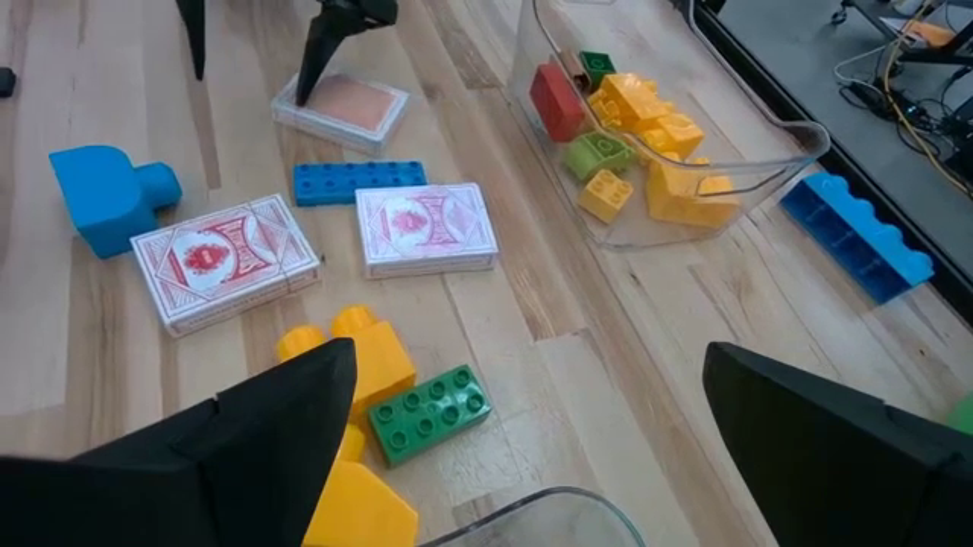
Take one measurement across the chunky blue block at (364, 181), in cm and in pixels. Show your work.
Real size: about 9.6 cm
Edges: (294, 185), (426, 179)
Apparent size = sqrt((426 - 294)^2 + (185 - 179)^2) = 132 px
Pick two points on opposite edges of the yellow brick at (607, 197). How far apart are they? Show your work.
Real size: about 3.1 cm
Edges: (588, 184), (621, 206)
Apparent size = sqrt((621 - 588)^2 + (206 - 184)^2) = 40 px
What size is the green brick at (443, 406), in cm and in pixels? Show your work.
Real size: about 6.5 cm
Edges: (377, 439), (481, 388)
Apparent size = sqrt((481 - 377)^2 + (439 - 388)^2) = 116 px
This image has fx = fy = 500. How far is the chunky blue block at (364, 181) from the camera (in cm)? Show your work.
Distance = focal length * real size / apparent size = 500 * 9.6 / 132 = 36.4 cm
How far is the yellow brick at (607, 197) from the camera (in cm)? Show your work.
Distance = focal length * real size / apparent size = 500 * 3.1 / 40 = 38.8 cm
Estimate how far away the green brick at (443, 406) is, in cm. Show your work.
Distance = focal length * real size / apparent size = 500 * 6.5 / 116 = 28.0 cm
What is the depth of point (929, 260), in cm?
43.4
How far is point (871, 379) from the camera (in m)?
0.384
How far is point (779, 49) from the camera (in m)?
2.669
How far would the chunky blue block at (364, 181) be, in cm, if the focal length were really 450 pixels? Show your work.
Distance = focal length * real size / apparent size = 450 * 9.6 / 132 = 32.7 cm
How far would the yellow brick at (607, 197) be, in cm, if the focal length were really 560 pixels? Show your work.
Distance = focal length * real size / apparent size = 560 * 3.1 / 40 = 43.4 cm
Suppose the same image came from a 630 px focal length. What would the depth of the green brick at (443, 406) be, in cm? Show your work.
Distance = focal length * real size / apparent size = 630 * 6.5 / 116 = 35.3 cm
